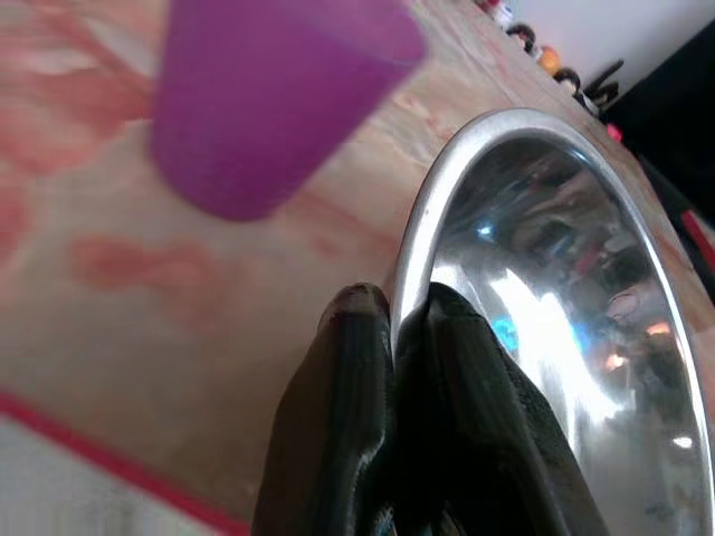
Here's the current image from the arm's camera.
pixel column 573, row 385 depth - 7 in.
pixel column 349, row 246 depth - 8 in.
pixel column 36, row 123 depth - 6 in.
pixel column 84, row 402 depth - 4 in.
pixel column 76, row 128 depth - 6 in.
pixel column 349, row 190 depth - 9 in.
